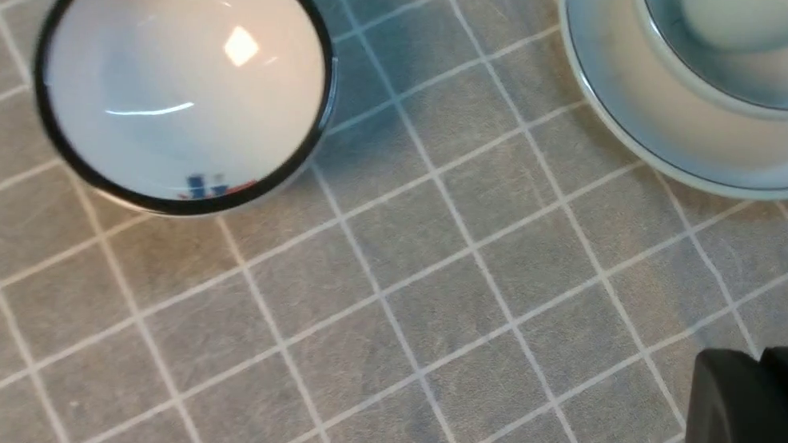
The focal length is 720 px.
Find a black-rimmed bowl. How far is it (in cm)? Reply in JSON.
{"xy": [185, 68], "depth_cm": 30.7}
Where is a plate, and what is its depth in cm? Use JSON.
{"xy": [635, 133], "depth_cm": 33.4}
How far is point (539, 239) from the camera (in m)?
0.337
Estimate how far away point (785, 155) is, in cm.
34.0
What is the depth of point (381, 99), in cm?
34.0
